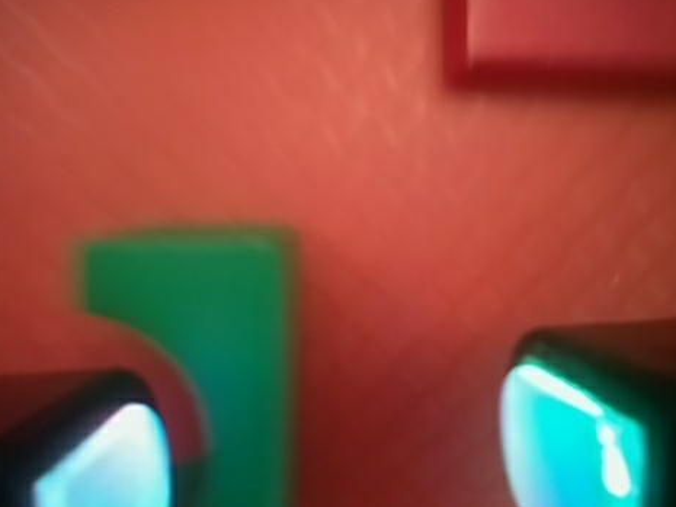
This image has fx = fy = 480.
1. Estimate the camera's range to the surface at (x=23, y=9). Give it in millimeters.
95mm.
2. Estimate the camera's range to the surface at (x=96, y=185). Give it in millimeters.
97mm.
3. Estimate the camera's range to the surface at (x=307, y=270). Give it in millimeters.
98mm.
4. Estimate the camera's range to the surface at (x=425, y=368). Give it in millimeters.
99mm.
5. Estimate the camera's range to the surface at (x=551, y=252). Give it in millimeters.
98mm.
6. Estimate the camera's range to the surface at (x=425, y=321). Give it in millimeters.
98mm.
